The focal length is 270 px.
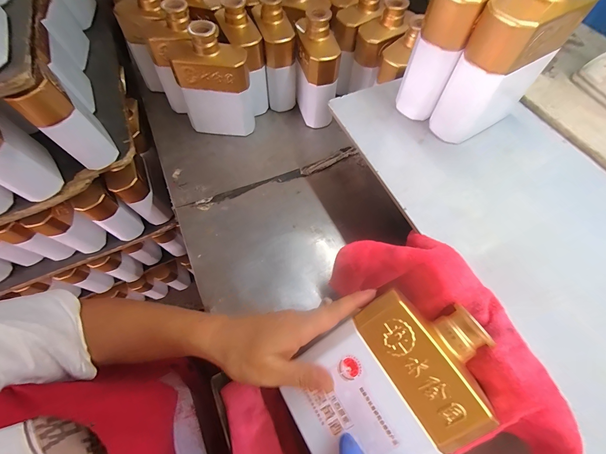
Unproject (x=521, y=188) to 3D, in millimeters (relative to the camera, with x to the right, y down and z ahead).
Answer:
(272, -48, 342)

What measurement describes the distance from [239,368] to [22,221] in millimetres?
483

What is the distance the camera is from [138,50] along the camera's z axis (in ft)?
1.552

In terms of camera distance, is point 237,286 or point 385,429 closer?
point 385,429

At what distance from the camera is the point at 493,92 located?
27.5cm

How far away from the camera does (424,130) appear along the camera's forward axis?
1.168ft

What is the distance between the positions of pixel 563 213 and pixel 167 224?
25.88 inches

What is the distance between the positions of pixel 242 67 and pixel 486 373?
45.2cm

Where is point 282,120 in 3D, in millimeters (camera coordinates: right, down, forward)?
(-39, -204, 527)

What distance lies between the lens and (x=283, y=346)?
0.748ft

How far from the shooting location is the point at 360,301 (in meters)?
0.247

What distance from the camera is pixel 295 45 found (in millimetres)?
429

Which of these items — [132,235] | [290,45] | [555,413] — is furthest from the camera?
[132,235]

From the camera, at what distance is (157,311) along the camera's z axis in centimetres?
29.6

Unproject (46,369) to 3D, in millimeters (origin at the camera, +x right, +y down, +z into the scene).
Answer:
(-230, 128, 247)

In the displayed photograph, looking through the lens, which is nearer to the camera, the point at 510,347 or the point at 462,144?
the point at 510,347

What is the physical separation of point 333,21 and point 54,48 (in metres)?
0.496

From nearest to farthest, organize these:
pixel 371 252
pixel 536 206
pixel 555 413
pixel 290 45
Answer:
pixel 555 413 → pixel 371 252 → pixel 536 206 → pixel 290 45

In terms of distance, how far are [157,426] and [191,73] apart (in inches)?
17.18

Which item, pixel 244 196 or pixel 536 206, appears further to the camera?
pixel 244 196

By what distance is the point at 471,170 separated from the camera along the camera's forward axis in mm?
361

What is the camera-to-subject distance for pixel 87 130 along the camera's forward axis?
0.395 m

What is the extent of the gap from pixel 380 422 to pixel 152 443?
18.3cm
